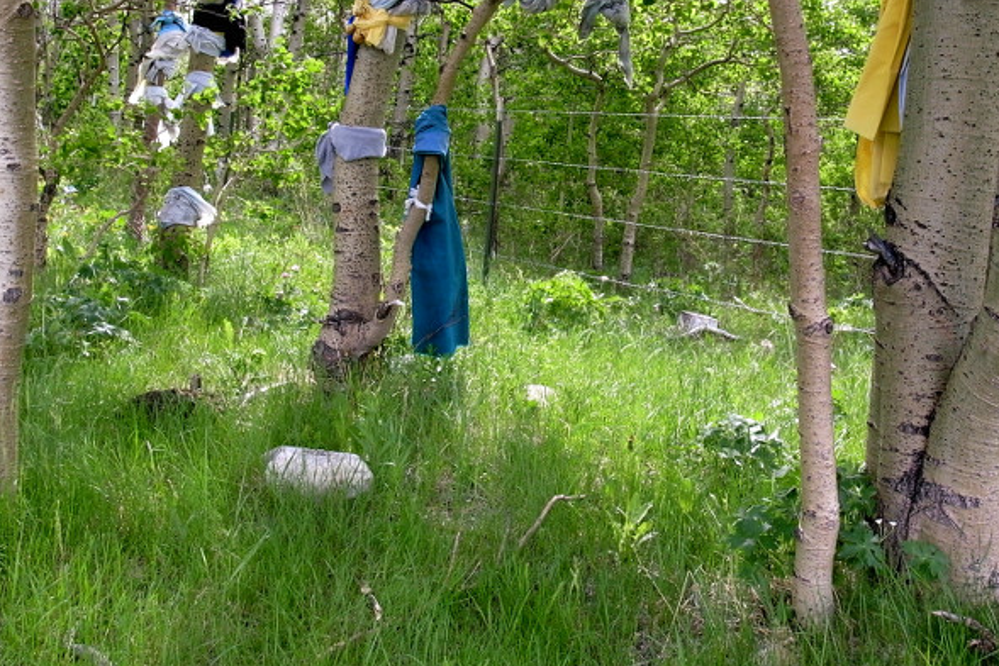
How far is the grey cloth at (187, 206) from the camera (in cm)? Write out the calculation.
Opposite edges: (158, 212), (217, 212)
Real size ~ 34.8 cm
Size in pixels = 217 - 158 = 59 px
Focal length ~ 900 px
Distance from the camera = focal length * real size / size in pixels = 900 * 34.8 / 59 = 530.8 cm
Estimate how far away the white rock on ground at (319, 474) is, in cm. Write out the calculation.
Opposite edges: (265, 465), (373, 478)
Real size ~ 35.0 cm
Size in pixels = sqrt((373 - 265)**2 + (478 - 465)**2) = 109 px
Distance from the camera = focal length * real size / size in pixels = 900 * 35.0 / 109 = 289.0 cm
